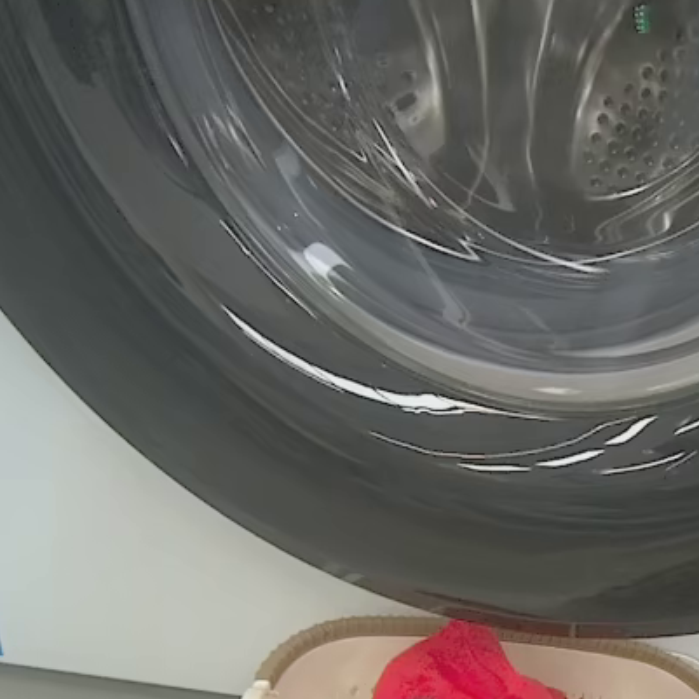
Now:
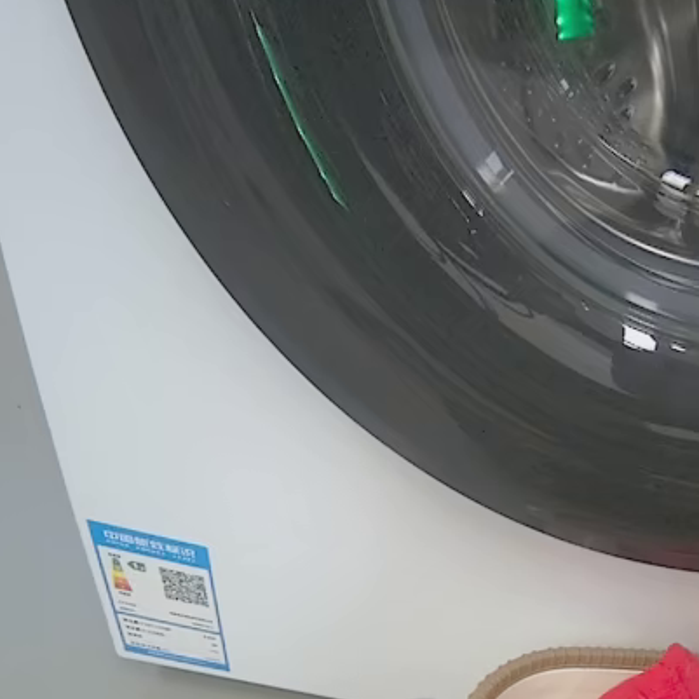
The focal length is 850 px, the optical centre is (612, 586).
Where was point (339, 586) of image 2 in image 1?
[123, 564]
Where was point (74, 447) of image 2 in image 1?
out of view
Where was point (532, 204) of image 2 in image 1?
[313, 194]
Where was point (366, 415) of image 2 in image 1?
[149, 390]
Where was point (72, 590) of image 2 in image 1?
out of view
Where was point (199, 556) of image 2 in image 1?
out of view
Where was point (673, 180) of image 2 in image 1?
[447, 180]
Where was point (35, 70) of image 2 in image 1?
out of view
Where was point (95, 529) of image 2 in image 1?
out of view
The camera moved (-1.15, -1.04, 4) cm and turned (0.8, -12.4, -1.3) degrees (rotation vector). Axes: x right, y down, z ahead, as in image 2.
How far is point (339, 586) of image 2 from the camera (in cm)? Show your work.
Same point in image 1: (123, 564)
Lens distortion: small
Corrected for the turn = (123, 564) rotated by (-0.8, 12.4, 1.3) degrees = (344, 569)
Disparity in y = 569 − 586 = -17 px
Pixels from centre = 569 − 586 = -17 px
Depth = (focal length × move down − pixels from centre × move ahead) / disparity = (850 × (-1.04) − (-17) × 4) / (-17) = (-884 − (-68)) / (-17) = -816 / (-17) = 48.0 cm
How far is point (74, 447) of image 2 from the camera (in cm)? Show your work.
Same point in image 1: out of view, so can't triangulate
Depth ≈ 42.3 cm
